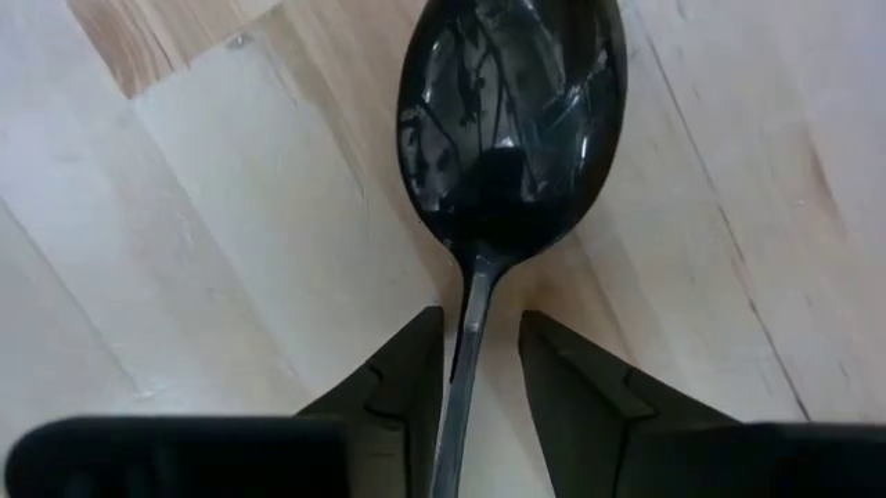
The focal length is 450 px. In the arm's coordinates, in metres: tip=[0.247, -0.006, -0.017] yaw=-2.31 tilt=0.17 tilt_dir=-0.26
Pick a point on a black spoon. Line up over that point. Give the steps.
Black spoon: at (511, 132)
Going straight down, the gripper lands at: (486, 326)
Error right in the image ≈ 0.003 m
Error up in the image ≈ 0.044 m
Image right, in the arm's axes = (cos(yaw), sin(yaw)) = (cos(-2.31), sin(-2.31)) = (-0.674, -0.739)
Image up, in the arm's axes = (-sin(yaw), cos(yaw)) = (0.739, -0.674)
Move = error right × image right + error up × image up = 0.003 × (-0.674, -0.739) + 0.044 × (0.739, -0.674) = (0.030, -0.032) m
Goal = tip + move = (0.247, -0.006) + (0.030, -0.032) = (0.277, -0.038) m
Distance to move = √(0.030² + (-0.032)²) = 0.044 m
Lined up to begin with (within 0.02 m)? 0.044 ≥ 0.02, so no
